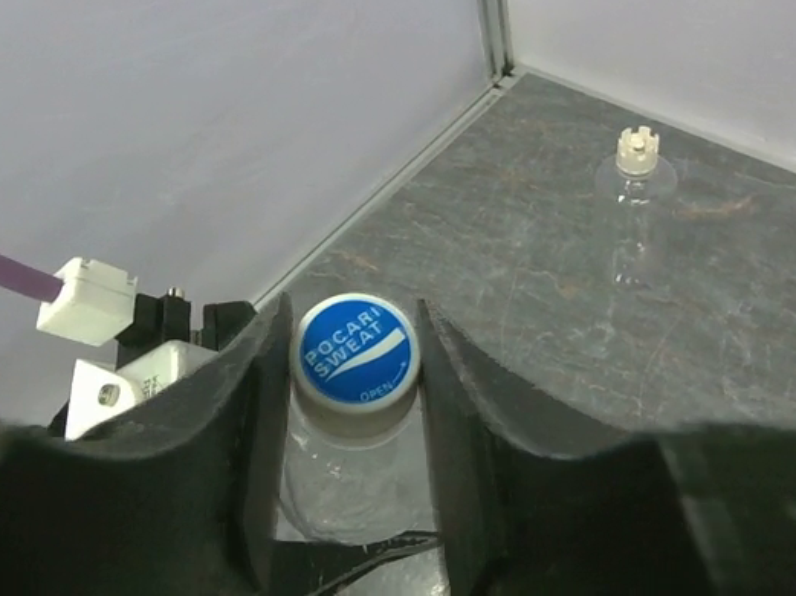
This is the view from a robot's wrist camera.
[request] Give me the range from the camera to the bottle at (634, 179). I need it in mm.
[reply] 517
[request] Any idea how wide the tiny cap at (637, 145) is? I need it in mm.
[reply] 31
[request] Find the true width of the bottle at (634, 179). I need it in mm.
[reply] 62
[request] Any idea how far the tiny cap at (637, 145) is from the bottle at (634, 179)? I need it in mm.
[reply] 36
